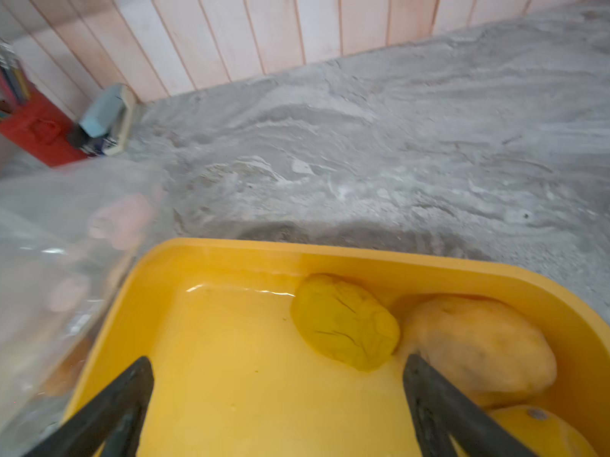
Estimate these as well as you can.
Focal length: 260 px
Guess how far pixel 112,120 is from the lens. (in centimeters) That's 44 centimeters.
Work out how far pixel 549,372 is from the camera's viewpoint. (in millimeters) Somewhere near 170 millimeters.
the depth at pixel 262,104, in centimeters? 44 centimeters, roughly.
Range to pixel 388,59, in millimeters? Roughly 423 millimeters from the viewpoint.
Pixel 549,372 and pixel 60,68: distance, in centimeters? I'd say 80 centimeters.
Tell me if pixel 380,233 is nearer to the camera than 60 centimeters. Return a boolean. True
